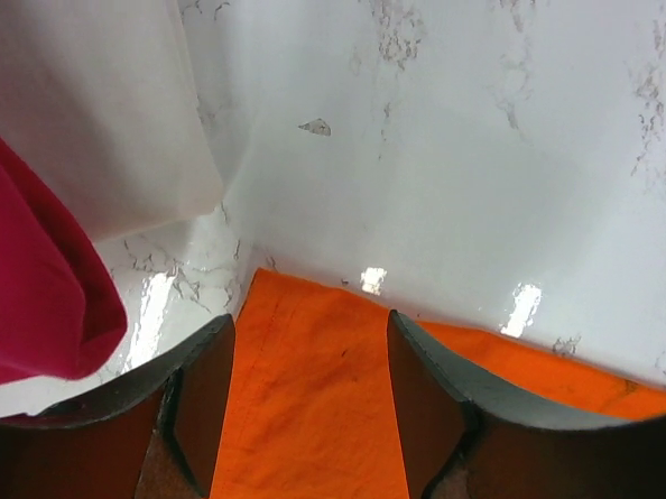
* **fingertips to the orange cloth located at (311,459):** 9 centimetres
